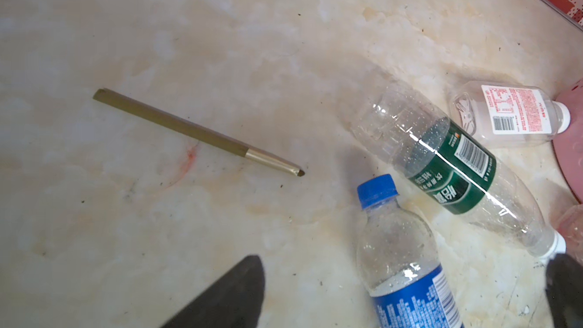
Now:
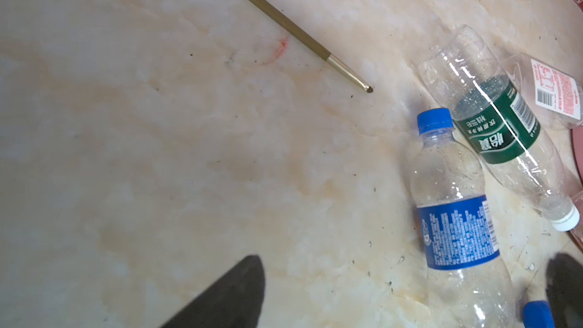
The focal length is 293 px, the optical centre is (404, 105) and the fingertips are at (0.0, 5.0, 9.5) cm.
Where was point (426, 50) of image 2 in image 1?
[364, 105]
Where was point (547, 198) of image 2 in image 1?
[526, 235]
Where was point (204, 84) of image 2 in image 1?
[100, 229]
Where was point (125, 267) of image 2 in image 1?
out of view
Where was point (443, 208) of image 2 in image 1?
[389, 298]
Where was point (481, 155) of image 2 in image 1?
[440, 210]
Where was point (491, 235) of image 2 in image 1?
[448, 315]
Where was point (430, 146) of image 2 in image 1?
[375, 221]
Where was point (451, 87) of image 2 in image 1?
[391, 146]
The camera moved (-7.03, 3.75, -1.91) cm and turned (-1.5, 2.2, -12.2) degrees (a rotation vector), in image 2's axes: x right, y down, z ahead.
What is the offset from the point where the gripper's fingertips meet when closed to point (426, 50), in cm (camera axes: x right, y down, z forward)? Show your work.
In image 1: (364, 105)
Lens distortion: small
With the camera's turn undone = (364, 105) rotated by (1.5, -2.2, 12.2) degrees = (354, 88)
Parallax in x = 354 − 426 = -72 px
Pixels from centre = 354 − 404 = -50 px
Depth = (focal length × move right − pixels from centre × move ahead) / parallax = (293 × (-7.03) − (-50) × (-1.91)) / (-72) = (-2059.79 − 95.5) / (-72) = -2155.29 / (-72) = 29.9 cm
Right of the camera ≈ 2.2 cm
Down from the camera ≈ -5.3 cm
Offset = (right, down, depth) − fingertips = (2.2, -5.3, 29.9) − (0.0, 5.0, 9.5) = (2.2, -10.3, 20.4) cm
Is that point where the fingertips would close? no
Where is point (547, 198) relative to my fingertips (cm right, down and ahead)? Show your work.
In image 1: (526, 235)
Lens distortion: small
With the camera's turn undone = (526, 235) rotated by (1.5, -2.2, 12.2) degrees = (483, 245)
Parallax in x = 483 − 547 = -64 px
Pixels from centre = 483 − 404 = 79 px
Depth = (focal length × move right − pixels from centre × move ahead) / parallax = (293 × (-7.03) − 79 × (-1.91)) / (-64) = (-2059.79 − (-150.89)) / (-64) = -1908.9 / (-64) = 29.8 cm
Right of the camera ≈ 14.5 cm
Down from the camera ≈ 8.8 cm
Offset = (right, down, depth) − fingertips = (14.5, 8.8, 29.8) − (0.0, 5.0, 9.5) = (14.5, 3.8, 20.3) cm
Is that point where the fingertips would close? no
